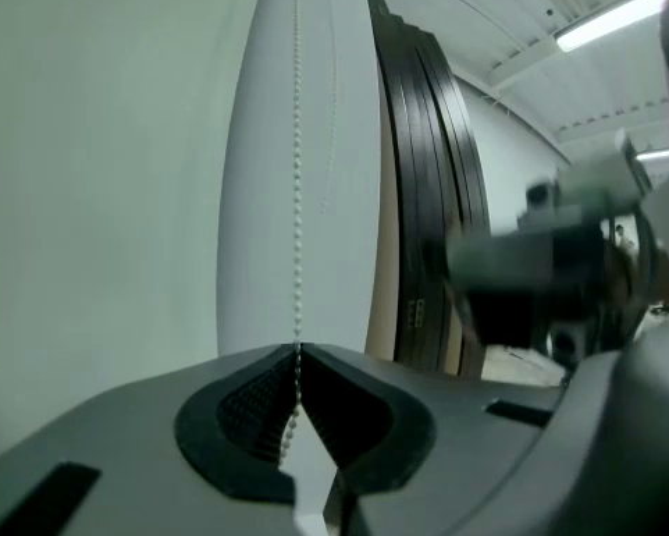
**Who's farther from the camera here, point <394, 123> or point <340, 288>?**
point <394, 123>

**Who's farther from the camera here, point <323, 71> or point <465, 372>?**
point <465, 372>

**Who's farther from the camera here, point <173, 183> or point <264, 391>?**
point <173, 183>

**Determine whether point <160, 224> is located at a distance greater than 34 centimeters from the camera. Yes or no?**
No

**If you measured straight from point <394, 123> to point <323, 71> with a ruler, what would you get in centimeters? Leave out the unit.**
16.2

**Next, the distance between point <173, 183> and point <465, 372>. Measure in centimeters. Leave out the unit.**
80.7

